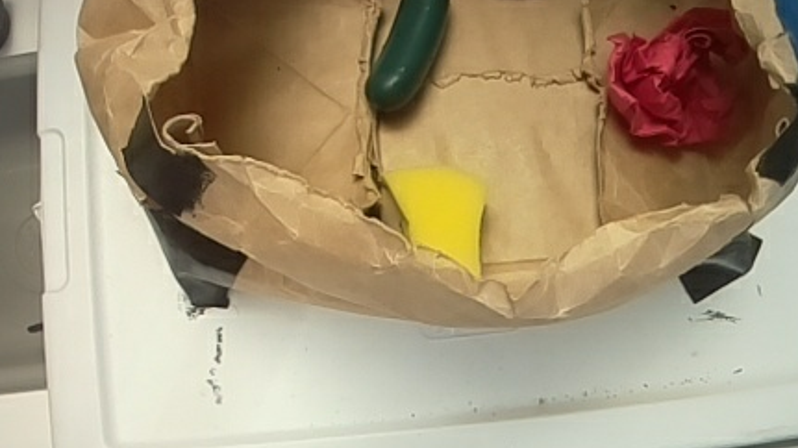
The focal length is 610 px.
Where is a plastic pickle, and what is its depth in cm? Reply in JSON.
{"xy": [406, 43], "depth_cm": 27.2}
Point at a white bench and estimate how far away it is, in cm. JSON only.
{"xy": [448, 385], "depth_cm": 28.3}
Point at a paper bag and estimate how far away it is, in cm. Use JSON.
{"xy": [302, 232], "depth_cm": 16.6}
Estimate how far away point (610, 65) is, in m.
0.257
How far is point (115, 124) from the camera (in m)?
0.182
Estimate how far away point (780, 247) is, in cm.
28.4
